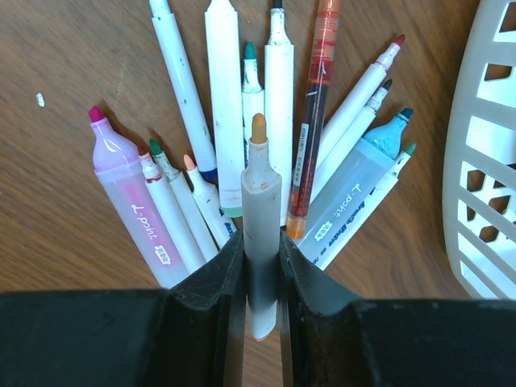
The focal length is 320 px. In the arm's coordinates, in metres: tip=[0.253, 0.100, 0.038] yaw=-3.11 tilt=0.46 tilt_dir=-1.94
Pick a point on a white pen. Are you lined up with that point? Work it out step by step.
White pen: pixel (164, 20)
Where the gripper would land: (261, 236)
Offset right in the image ≈ -0.034 m
Offset up in the image ≈ 0.090 m
Image right, in the arm's axes = (cos(yaw), sin(yaw)) = (cos(-3.11), sin(-3.11)) = (-1.000, -0.032)
Image up, in the arm's axes = (-sin(yaw), cos(yaw)) = (0.032, -1.000)
Move = offset right · image right + offset up · image up = -0.034 · (-1.000, -0.032) + 0.090 · (0.032, -1.000) = (0.037, -0.089) m
New position = tip + move = (0.253, 0.100) + (0.037, -0.089) = (0.290, 0.011) m
Length of the move = √(0.037² + (-0.089)²) = 0.096 m
Lined up (within 0.02 m)? 0.096 ≥ 0.02, so no
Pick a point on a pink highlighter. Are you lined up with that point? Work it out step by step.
Pink highlighter: pixel (117, 165)
Where the gripper would land: (261, 236)
Offset right in the image ≈ -0.061 m
Offset up in the image ≈ 0.034 m
Image right, in the arm's axes = (cos(yaw), sin(yaw)) = (cos(-3.11), sin(-3.11)) = (-1.000, -0.032)
Image up, in the arm's axes = (-sin(yaw), cos(yaw)) = (0.032, -1.000)
Move = offset right · image right + offset up · image up = -0.061 · (-1.000, -0.032) + 0.034 · (0.032, -1.000) = (0.062, -0.032) m
New position = tip + move = (0.253, 0.100) + (0.062, -0.032) = (0.315, 0.068) m
Length of the move = √(0.062² + (-0.032)²) = 0.070 m
Lined up (within 0.02 m)? 0.070 ≥ 0.02, so no
